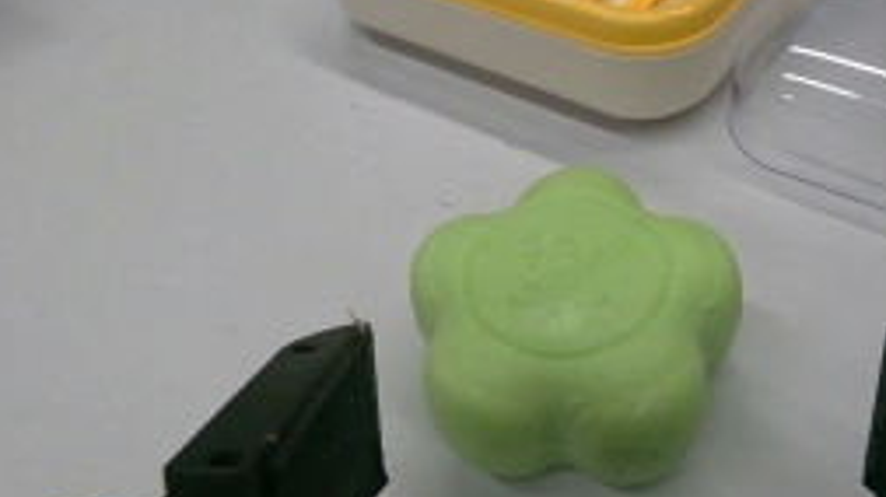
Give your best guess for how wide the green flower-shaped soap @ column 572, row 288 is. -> 5.9 centimetres
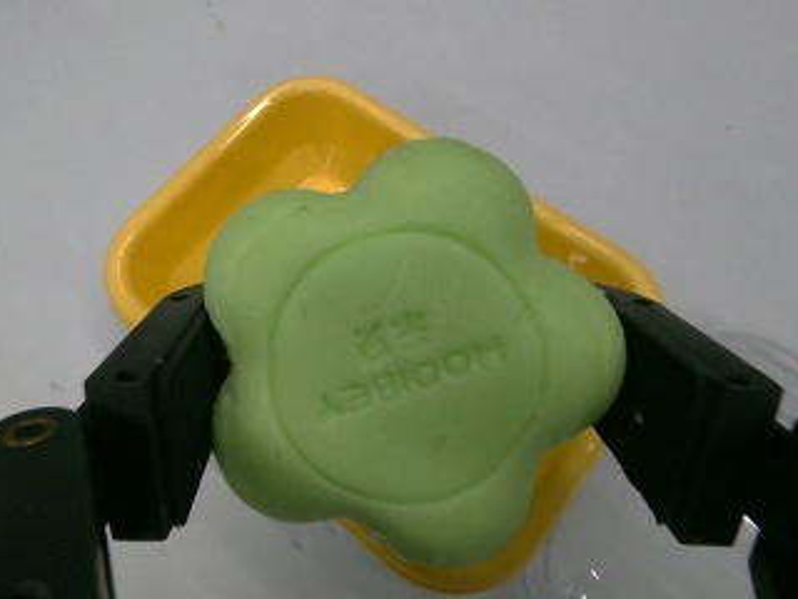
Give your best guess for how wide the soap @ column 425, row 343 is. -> 5.5 centimetres
